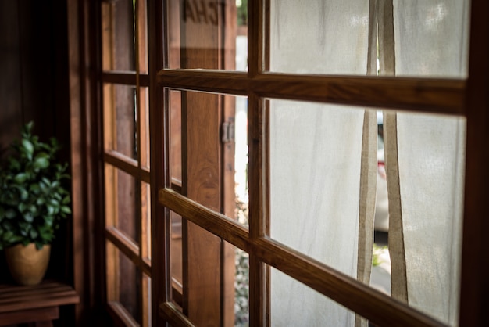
What would you say the width of the terracotta pot is?
Answer:
0.14 metres.
Estimate the physical length of the glass pane at x=427, y=210 from the picture.
Answer:
0.33 metres.
Which one is farther, camera-wise: the terracotta pot or the horizontal wooden rail at x=330, y=88?
Answer:
The terracotta pot.
